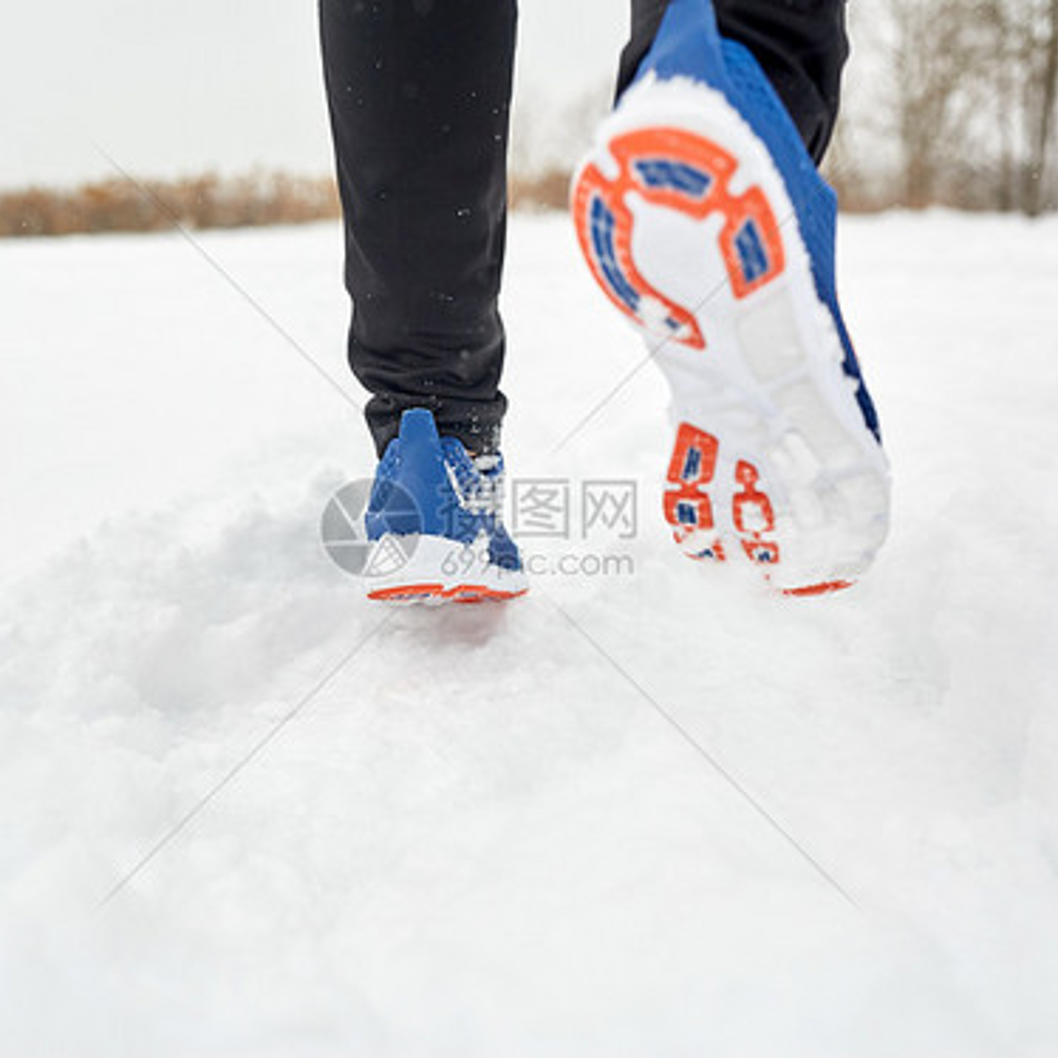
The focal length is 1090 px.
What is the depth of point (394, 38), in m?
0.555
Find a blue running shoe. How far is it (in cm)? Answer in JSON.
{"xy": [439, 521], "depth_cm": 65.4}
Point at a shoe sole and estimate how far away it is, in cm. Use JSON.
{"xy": [731, 340], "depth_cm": 52.6}
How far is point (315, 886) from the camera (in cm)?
46.0
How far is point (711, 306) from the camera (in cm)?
51.9
